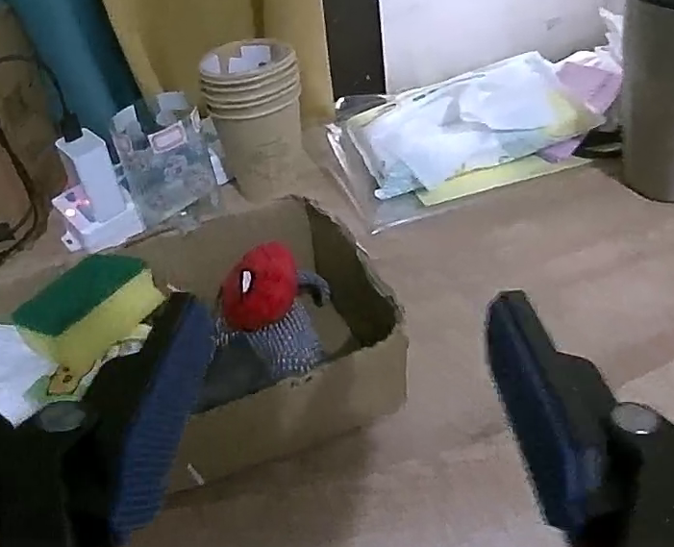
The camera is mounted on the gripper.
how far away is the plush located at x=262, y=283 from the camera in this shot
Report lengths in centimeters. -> 28.6 centimeters.
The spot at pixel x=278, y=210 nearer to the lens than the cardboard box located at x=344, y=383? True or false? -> False.
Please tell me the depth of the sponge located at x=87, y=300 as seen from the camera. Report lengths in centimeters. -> 26.6 centimeters.
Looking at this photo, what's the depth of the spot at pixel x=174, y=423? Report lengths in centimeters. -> 9.8 centimeters.
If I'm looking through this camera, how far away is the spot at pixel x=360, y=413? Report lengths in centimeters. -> 28.5 centimeters.
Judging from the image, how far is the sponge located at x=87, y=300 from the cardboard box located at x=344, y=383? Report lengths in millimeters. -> 126 millimeters.
